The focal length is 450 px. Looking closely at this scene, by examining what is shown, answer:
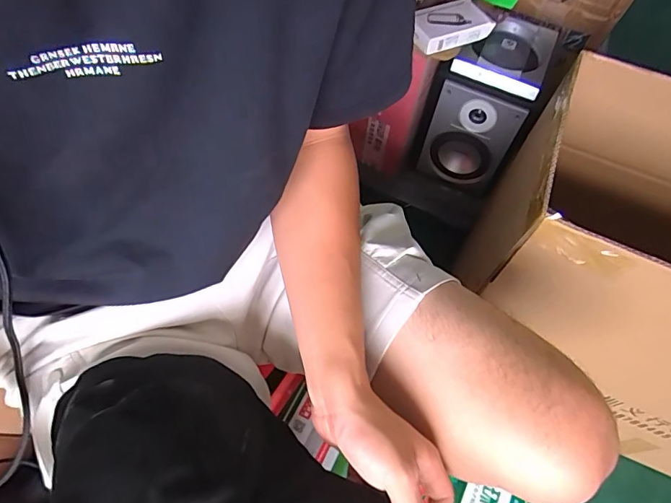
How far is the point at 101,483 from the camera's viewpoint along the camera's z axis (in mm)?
315

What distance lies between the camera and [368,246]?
1.417 feet

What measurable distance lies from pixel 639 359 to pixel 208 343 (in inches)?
23.14

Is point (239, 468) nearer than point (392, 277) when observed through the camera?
Yes

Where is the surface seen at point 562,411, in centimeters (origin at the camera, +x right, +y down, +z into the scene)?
(17.0, 12.0, 32.4)

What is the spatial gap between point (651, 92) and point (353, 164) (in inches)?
40.27

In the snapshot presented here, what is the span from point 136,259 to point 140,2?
0.20m

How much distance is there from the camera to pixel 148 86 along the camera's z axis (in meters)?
0.27

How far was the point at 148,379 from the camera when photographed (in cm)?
35.2

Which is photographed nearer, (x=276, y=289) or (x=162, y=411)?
(x=162, y=411)

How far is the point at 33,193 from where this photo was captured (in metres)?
0.29

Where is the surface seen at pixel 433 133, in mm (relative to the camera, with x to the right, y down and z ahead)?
(187, -222, 850)

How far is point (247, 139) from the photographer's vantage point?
1.020 feet

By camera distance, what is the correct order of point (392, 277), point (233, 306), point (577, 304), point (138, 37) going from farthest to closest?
point (577, 304) → point (233, 306) → point (392, 277) → point (138, 37)

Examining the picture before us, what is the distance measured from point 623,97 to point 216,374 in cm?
126.8

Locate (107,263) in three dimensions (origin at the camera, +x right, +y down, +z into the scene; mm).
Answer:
(-181, 10, 361)

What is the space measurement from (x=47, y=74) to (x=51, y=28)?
0.091ft

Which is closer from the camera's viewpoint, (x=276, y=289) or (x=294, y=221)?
(x=294, y=221)

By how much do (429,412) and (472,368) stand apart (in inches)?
2.11

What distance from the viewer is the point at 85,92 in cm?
26.0

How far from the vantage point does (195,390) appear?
13.99 inches

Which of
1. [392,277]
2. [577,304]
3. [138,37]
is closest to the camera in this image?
[138,37]

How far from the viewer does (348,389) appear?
1.101ft
